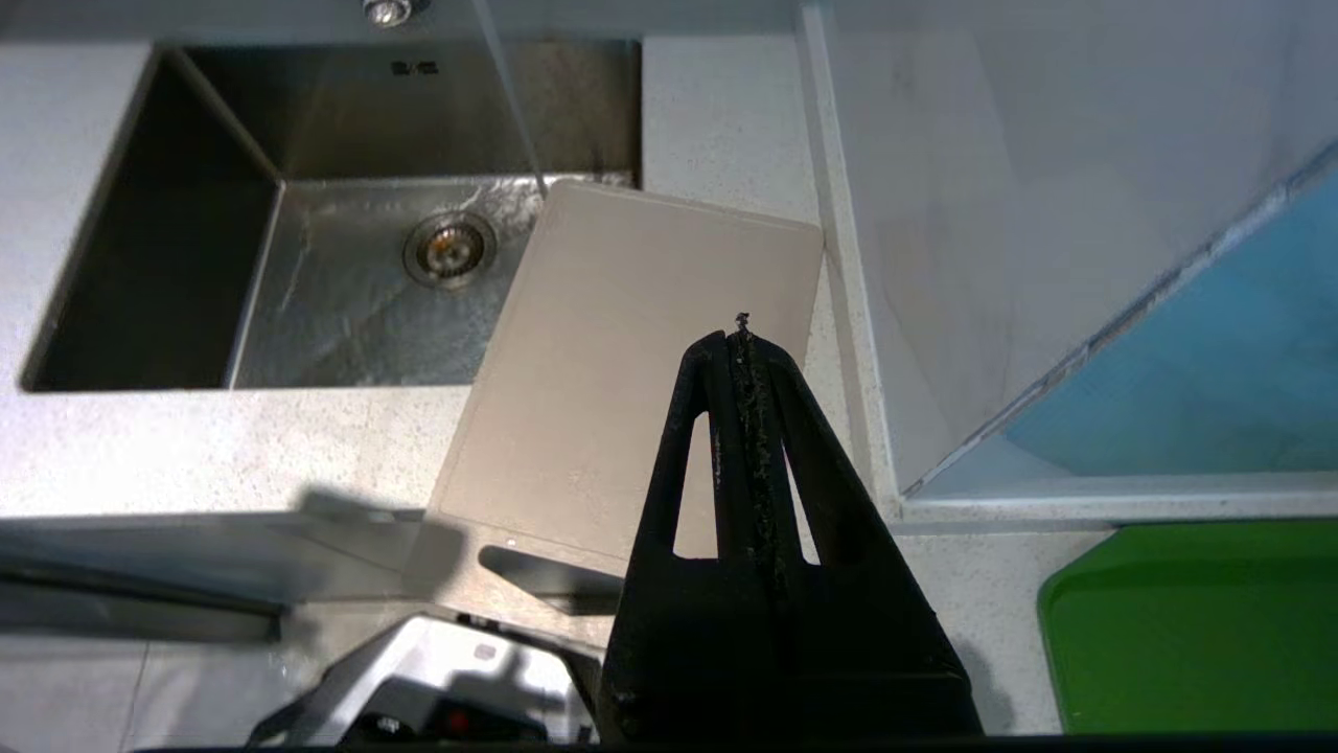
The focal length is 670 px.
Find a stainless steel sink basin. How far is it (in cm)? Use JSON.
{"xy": [295, 259], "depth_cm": 83.5}
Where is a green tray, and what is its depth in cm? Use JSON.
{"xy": [1192, 610], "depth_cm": 48.2}
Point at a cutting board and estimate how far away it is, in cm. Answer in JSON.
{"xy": [648, 265], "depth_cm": 59.2}
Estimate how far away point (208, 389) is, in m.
0.734
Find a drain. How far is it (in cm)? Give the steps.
Position in the image: (453, 238)
Endpoints: (404, 251), (494, 251)
Size in pixels = 494 − 404 = 90 px
Physical size ≈ 11.6 cm
Depth = focal length × physical size ÷ size in pixels = 670 × 11.6 ÷ 90 = 86.4 cm
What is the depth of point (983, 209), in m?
0.326
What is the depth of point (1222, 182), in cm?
19.1
